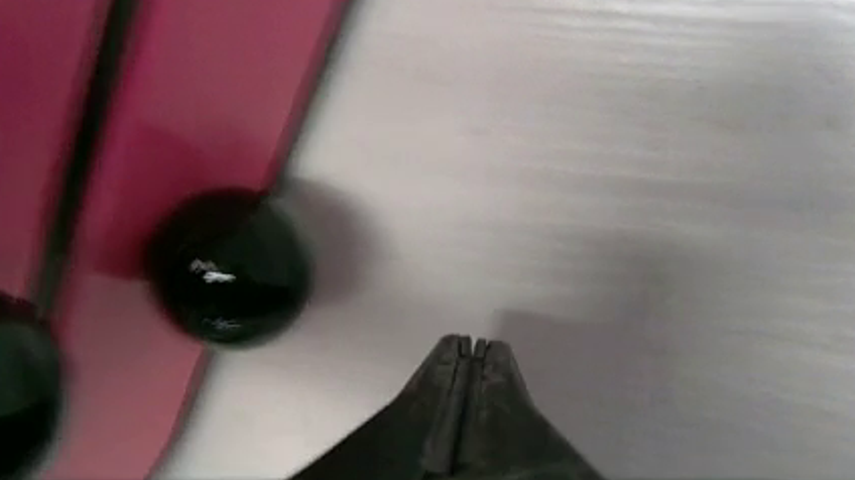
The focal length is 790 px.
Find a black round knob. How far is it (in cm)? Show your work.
Location: (228, 271)
Opposite edges: (193, 198), (265, 340)
Apparent size = √((265 - 193)² + (340 - 198)²) = 159 px
Physical size ≈ 3.0 cm
Distance from the camera = focal length × physical size / apparent size = 790 × 3.0 / 159 = 14.9 cm
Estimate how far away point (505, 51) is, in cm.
15.3
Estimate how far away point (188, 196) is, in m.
0.147
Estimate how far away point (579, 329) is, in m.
0.163
